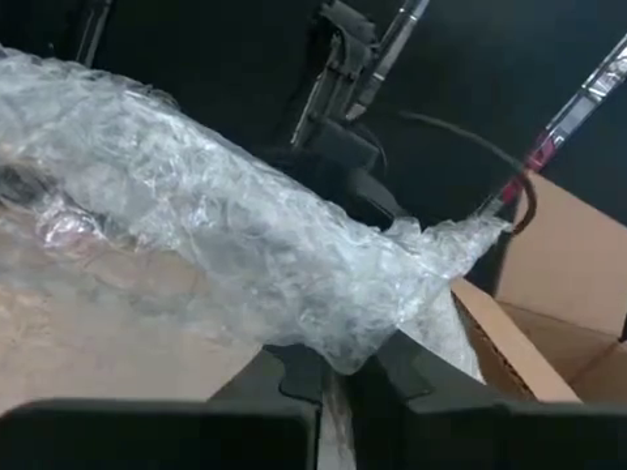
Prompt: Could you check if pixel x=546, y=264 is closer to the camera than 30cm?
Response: No.

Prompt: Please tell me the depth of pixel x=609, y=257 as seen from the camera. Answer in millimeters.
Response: Somewhere near 455mm.

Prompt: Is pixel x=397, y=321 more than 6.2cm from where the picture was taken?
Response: Yes.

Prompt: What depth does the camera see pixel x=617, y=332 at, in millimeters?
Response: Approximately 471mm.

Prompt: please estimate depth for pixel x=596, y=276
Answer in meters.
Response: Looks like 0.448m.

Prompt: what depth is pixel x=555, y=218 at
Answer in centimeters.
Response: Roughly 42.4cm.

